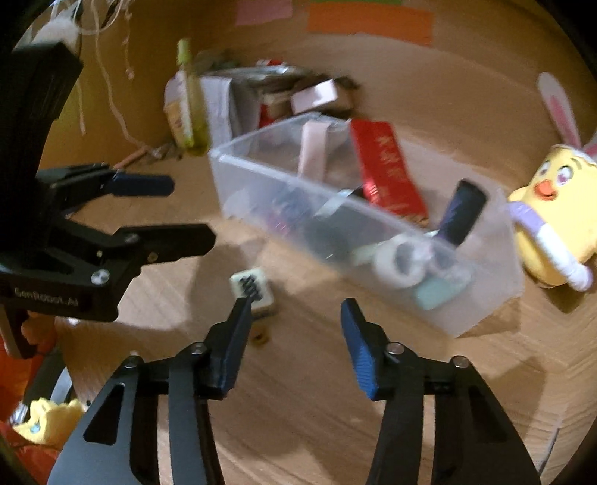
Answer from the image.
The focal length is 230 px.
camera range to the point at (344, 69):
29.1 cm
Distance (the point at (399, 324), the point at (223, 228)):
18.7 cm
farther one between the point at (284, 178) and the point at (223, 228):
the point at (223, 228)
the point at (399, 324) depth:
15.6 cm
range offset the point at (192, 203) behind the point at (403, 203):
6.5 cm
